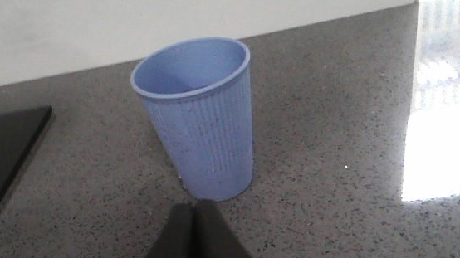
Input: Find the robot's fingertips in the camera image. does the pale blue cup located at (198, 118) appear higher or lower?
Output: higher
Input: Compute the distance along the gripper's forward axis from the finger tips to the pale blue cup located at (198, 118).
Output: about 137 millimeters
